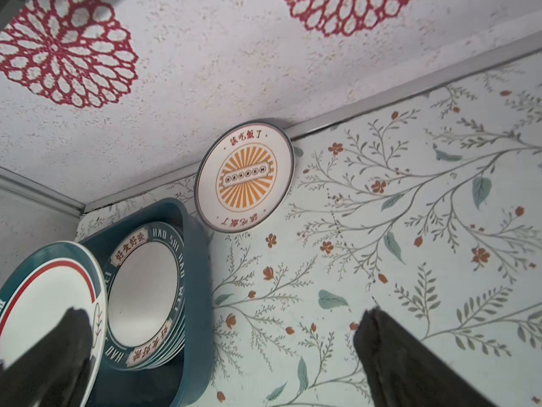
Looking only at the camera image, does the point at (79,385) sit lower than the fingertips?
Yes.
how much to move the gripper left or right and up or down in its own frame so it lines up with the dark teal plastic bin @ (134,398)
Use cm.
13.1cm to the left, 35.3cm down.
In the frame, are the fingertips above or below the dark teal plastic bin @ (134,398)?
Above.
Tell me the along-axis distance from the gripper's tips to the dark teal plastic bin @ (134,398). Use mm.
151mm.
